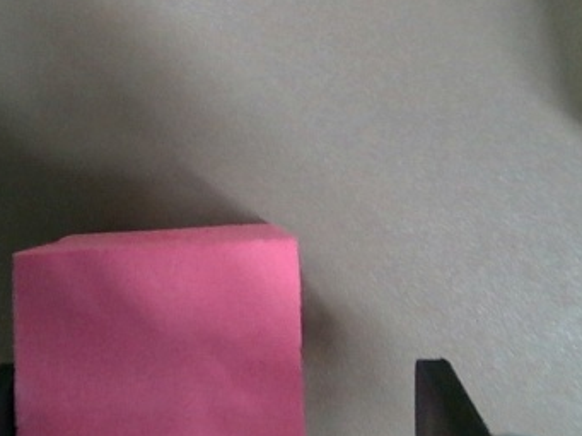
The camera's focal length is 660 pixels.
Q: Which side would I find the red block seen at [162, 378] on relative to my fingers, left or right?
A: Left.
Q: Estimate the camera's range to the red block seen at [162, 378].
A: 13.4cm.
